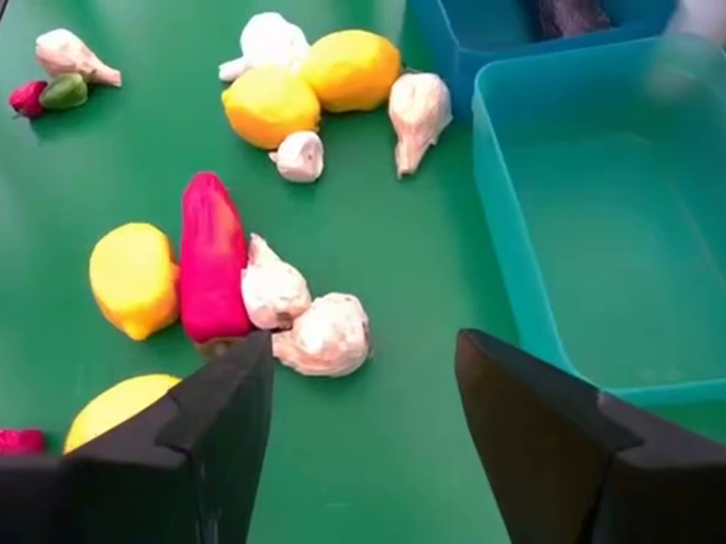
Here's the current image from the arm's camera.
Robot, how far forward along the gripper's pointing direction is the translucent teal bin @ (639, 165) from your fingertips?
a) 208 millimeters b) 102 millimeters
a
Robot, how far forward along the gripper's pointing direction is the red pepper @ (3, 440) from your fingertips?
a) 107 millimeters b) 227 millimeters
a
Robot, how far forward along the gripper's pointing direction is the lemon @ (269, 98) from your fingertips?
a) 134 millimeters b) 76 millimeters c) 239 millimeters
c
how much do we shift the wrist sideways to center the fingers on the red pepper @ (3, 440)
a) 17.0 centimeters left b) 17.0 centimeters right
a
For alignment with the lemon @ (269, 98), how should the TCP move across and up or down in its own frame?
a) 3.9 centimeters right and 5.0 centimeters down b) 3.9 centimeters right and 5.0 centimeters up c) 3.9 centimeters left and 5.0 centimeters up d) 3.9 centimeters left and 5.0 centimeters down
c
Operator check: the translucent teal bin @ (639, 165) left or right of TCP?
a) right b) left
a
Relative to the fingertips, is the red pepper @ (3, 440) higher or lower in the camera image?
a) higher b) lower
b
